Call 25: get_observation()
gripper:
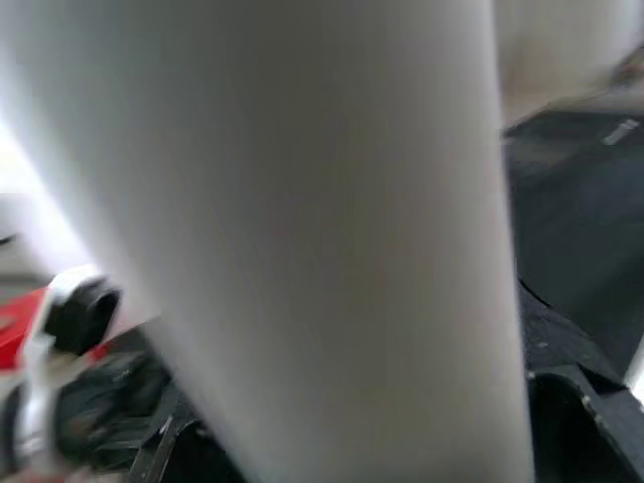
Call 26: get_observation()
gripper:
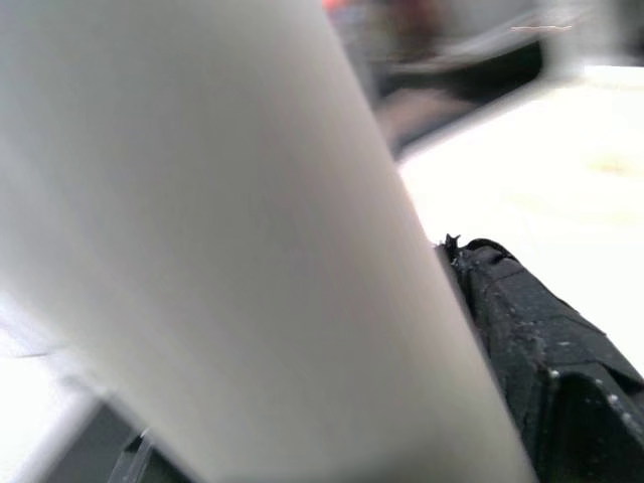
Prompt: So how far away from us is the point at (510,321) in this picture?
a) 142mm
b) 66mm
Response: b

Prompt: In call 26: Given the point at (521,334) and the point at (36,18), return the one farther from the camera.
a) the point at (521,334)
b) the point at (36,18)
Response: a

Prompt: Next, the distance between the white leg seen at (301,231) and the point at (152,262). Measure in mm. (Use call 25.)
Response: 20mm

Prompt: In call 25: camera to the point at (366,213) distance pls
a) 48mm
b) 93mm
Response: a

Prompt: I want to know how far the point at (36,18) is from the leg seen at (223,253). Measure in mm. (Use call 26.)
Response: 30mm

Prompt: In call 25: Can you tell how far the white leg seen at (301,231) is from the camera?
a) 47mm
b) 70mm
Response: a

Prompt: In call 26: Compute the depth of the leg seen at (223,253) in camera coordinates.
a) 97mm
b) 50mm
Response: b

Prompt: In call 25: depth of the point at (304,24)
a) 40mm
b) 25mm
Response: a

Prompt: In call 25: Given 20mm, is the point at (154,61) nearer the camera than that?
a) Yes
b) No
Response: b

